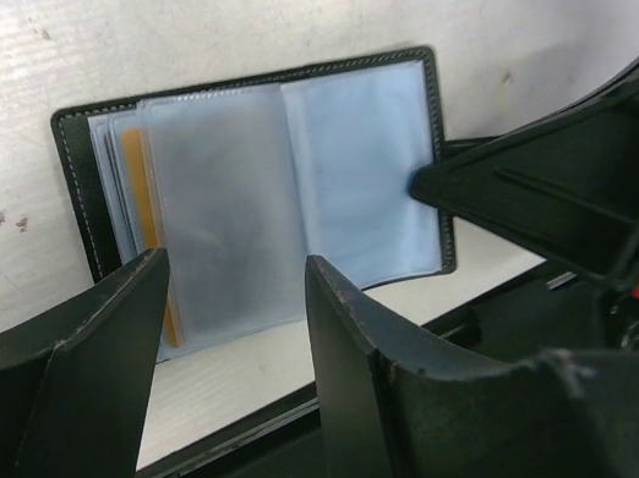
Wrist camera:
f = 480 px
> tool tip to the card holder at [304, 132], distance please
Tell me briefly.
6.8 centimetres.
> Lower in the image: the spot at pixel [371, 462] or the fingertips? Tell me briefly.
In the image, the spot at pixel [371, 462] appears lower than the fingertips.
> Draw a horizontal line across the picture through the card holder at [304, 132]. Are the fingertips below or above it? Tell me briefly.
In the picture, the fingertips are below the card holder at [304, 132].
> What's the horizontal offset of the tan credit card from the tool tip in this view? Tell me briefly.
About 3.8 centimetres to the left.
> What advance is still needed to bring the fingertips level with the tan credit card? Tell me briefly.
Still 4.6 centimetres.
